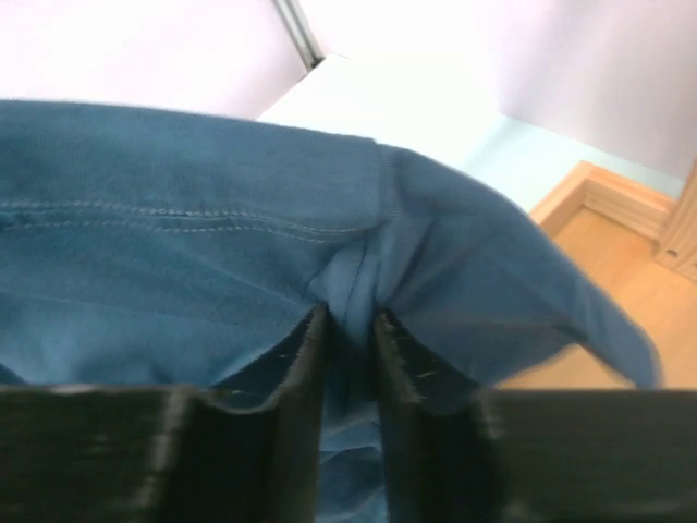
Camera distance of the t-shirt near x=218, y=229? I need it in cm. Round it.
Roughly 13 centimeters
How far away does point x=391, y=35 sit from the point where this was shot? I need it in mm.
Roughly 581 millimeters
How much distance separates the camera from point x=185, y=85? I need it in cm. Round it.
Roughly 68 centimeters
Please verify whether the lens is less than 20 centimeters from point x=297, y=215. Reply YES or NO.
YES
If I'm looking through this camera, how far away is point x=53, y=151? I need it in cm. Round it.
Roughly 13 centimeters
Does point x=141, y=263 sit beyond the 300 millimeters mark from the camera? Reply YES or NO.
NO
